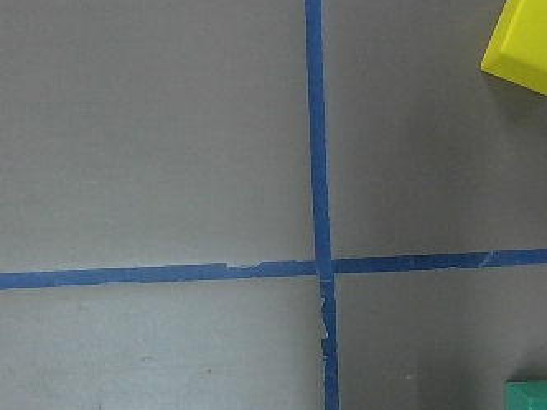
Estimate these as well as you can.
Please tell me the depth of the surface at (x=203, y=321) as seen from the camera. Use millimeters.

About 487mm.

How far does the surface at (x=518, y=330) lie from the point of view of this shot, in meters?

About 0.484m.

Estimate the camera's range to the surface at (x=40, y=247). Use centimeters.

About 48.8cm.

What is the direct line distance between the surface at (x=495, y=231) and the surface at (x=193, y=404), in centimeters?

About 22.1cm.

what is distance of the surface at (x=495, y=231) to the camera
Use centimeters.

About 48.4cm.

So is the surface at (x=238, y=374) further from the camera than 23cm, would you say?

Yes.

